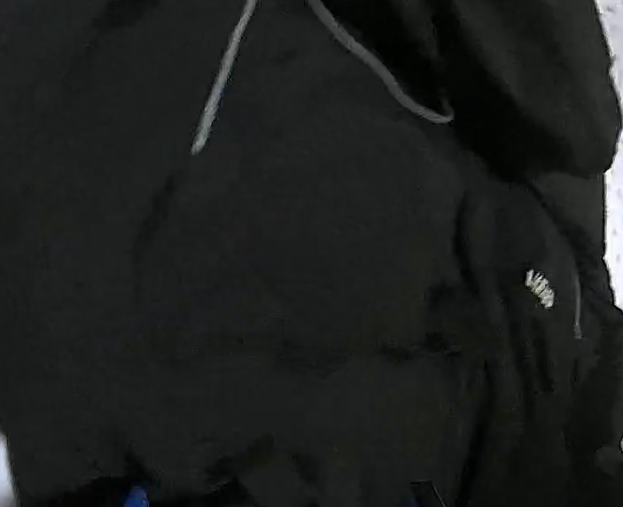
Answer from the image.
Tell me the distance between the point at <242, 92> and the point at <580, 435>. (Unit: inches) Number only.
11.7
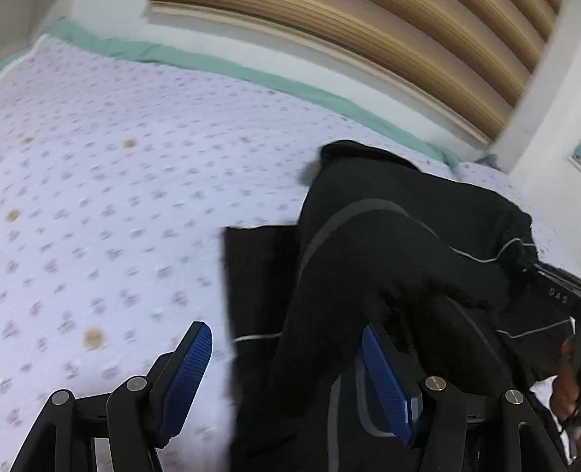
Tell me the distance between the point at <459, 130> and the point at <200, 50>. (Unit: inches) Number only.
40.5
